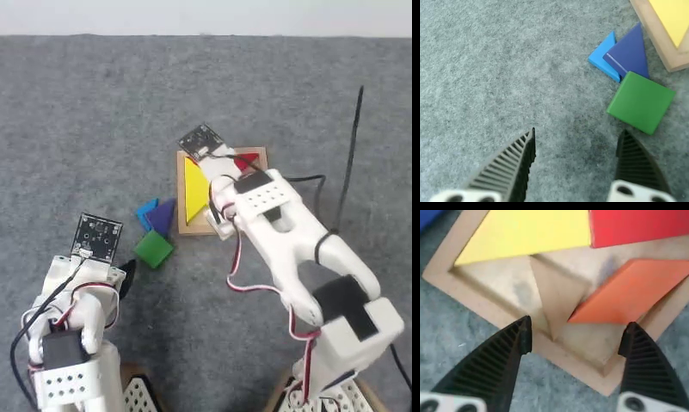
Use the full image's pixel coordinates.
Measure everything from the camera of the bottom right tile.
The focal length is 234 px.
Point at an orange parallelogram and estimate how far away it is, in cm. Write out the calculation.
Location: (628, 292)
Edges: (615, 272), (649, 310)
Apparent size = sqrt((649 - 615)^2 + (310 - 272)^2) = 51 px
Actual size ≈ 3.0 cm
Depth = focal length * actual size / apparent size = 234 * 3.0 / 51 = 13.8 cm
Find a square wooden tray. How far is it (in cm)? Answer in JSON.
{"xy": [483, 300], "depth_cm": 12.5}
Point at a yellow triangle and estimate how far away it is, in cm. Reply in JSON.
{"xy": [534, 220], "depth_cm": 11.7}
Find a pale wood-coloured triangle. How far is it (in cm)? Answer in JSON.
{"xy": [555, 292], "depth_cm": 12.9}
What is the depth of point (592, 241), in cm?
11.9
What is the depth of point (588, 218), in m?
0.12
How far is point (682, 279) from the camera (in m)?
0.13
